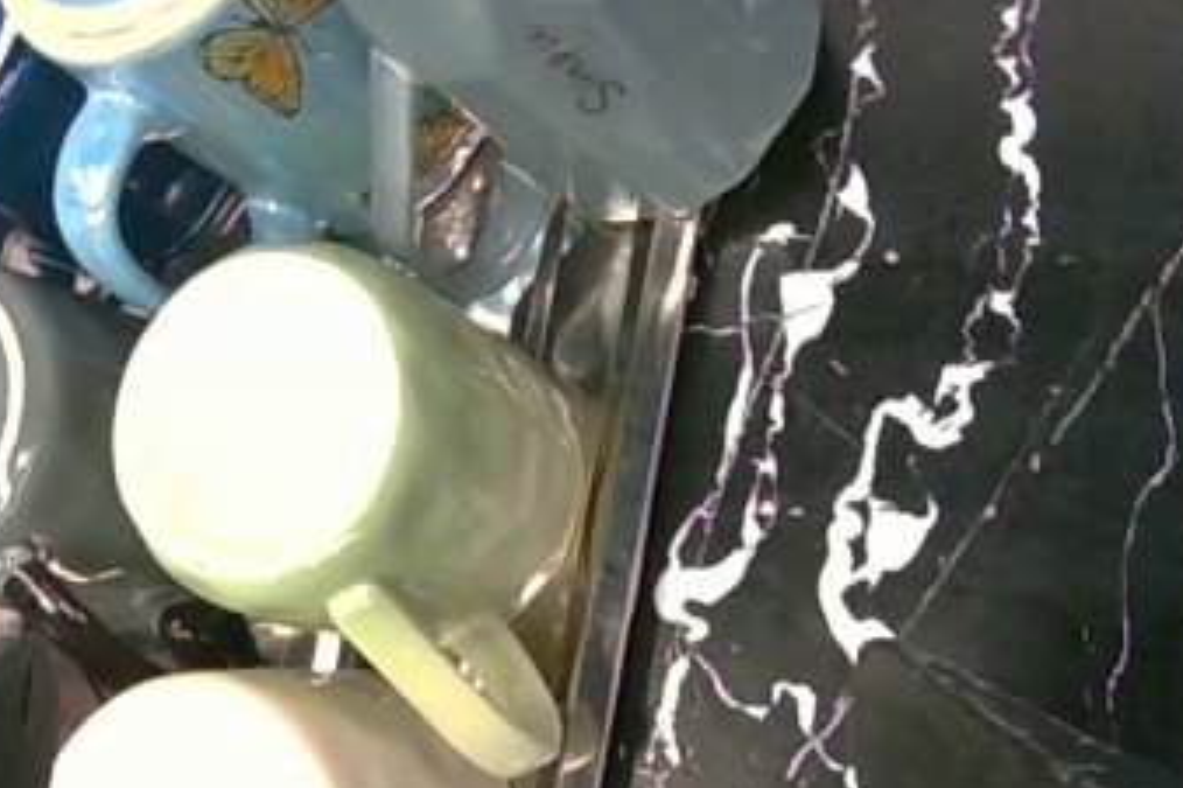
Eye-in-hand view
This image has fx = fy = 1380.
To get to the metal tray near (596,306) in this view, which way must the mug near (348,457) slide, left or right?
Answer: Right.
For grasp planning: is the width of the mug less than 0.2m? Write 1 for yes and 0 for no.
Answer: 1
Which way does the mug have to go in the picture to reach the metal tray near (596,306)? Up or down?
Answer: Up.
